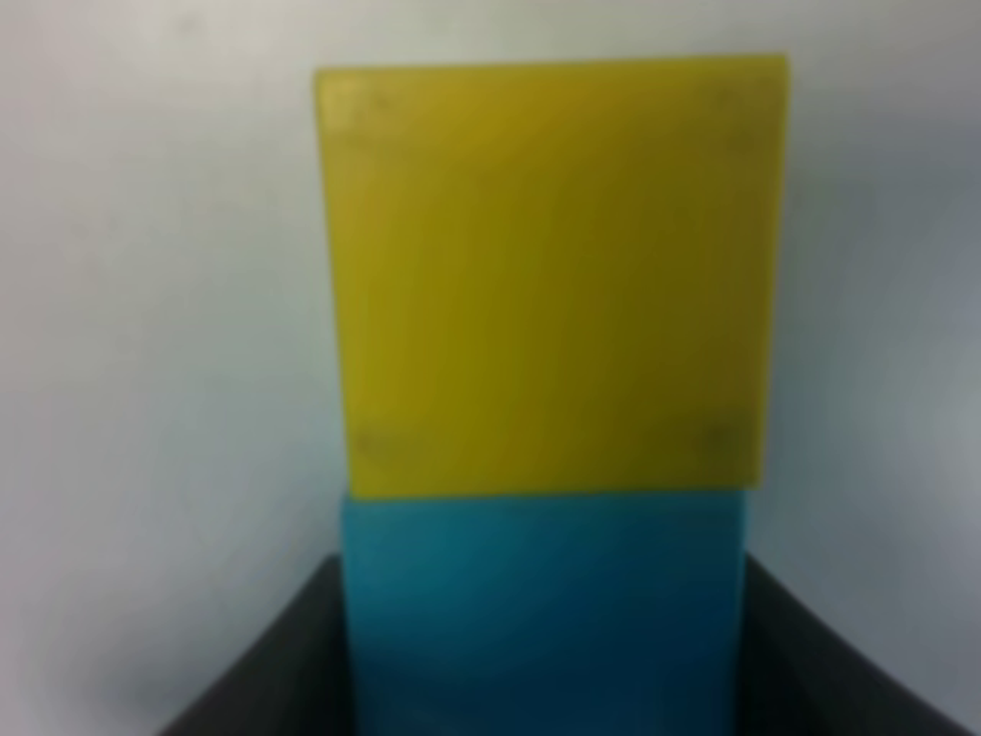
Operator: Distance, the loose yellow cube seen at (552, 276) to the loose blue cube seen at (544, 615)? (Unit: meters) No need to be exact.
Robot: 0.04 m.
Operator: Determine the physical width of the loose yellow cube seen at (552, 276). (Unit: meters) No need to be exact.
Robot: 0.04 m.
